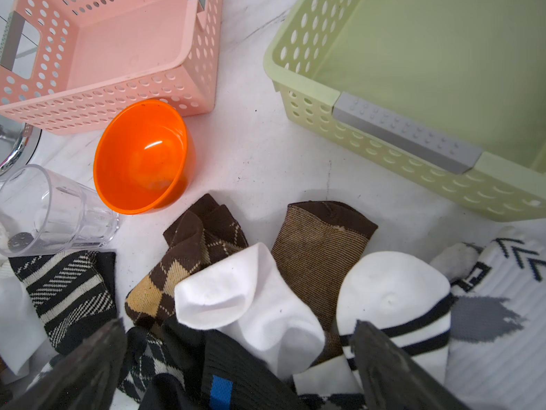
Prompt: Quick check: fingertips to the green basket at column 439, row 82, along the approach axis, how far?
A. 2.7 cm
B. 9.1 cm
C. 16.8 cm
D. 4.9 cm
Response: C.

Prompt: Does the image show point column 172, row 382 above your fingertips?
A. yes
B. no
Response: B.

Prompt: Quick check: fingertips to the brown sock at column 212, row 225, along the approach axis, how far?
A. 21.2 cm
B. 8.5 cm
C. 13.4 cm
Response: C.

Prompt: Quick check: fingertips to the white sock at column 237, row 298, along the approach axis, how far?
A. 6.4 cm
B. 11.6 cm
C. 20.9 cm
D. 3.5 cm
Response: A.

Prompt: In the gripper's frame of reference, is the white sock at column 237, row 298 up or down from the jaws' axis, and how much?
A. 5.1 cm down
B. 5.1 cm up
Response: A.

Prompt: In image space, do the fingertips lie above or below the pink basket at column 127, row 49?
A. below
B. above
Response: A.

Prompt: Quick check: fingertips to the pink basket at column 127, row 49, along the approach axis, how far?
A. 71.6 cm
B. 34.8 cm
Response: B.

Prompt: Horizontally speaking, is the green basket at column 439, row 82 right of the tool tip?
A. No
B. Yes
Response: B.

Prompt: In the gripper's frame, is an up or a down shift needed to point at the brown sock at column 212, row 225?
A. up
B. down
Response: B.

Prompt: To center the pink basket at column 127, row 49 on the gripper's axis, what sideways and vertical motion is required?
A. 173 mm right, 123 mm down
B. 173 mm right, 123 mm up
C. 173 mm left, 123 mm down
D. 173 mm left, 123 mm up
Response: D.

